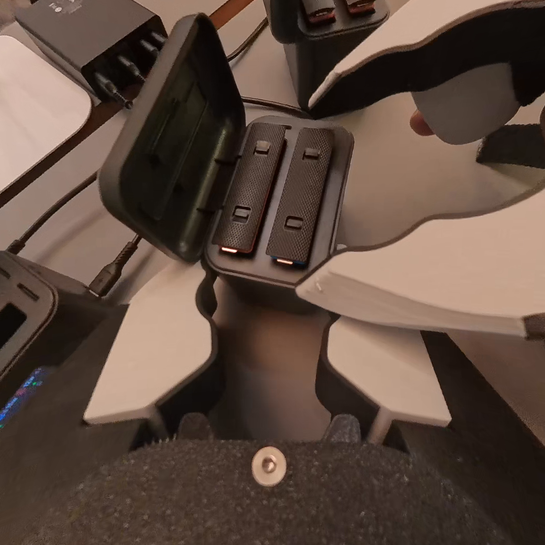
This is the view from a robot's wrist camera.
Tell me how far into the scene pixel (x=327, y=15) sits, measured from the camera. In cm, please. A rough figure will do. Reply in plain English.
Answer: Along the camera's viewing axis, pixel (x=327, y=15) is 14cm out.
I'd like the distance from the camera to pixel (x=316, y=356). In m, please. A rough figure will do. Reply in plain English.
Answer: In this image, the depth of pixel (x=316, y=356) is roughly 0.14m.
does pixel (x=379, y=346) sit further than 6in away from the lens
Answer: No
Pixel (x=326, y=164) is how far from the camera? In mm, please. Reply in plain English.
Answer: Pixel (x=326, y=164) is at a depth of 107mm.
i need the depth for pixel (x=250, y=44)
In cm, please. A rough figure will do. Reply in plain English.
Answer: The distance from the camera to pixel (x=250, y=44) is 22cm.
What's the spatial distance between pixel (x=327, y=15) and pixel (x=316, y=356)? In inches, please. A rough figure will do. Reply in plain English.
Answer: In the real scene, pixel (x=327, y=15) and pixel (x=316, y=356) are separated by 7in, point to point.
